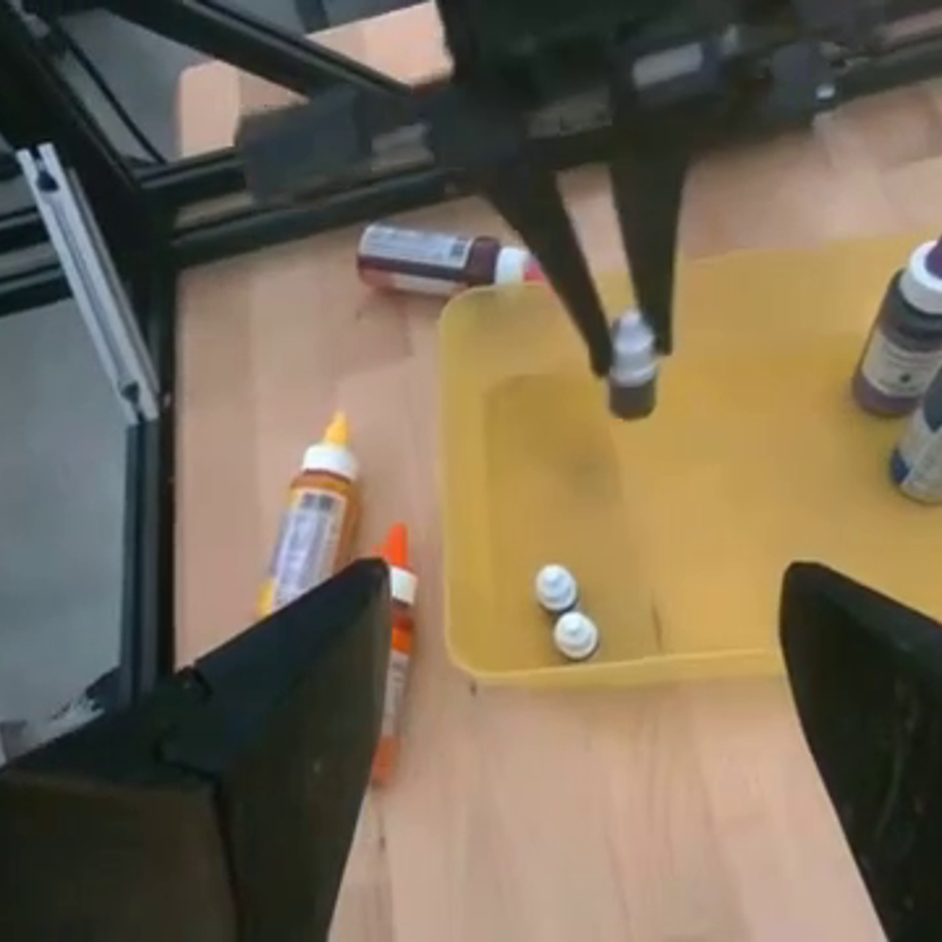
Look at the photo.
<question>Horizontal alignment with the small bottle at (317, 524) requires moving which way, left or right? Tell me briefly.</question>
<answer>Left!</answer>
<question>How far ahead of your fingertips is the small bottle at (317, 524), counting only the way the gripper faces, in cm? Tell me briefly.</question>
<answer>Still 27.2 centimetres.</answer>
<question>How far away along the pointing direction is the white cap at (574, 631) from the gripper fingertips, in cm? Tell me briefly.</question>
<answer>22.2 centimetres more.</answer>
<question>camera view, up or down, to get the fingers pointed at the white cap at (574, 631)
Tell me briefly.</question>
<answer>Down.</answer>
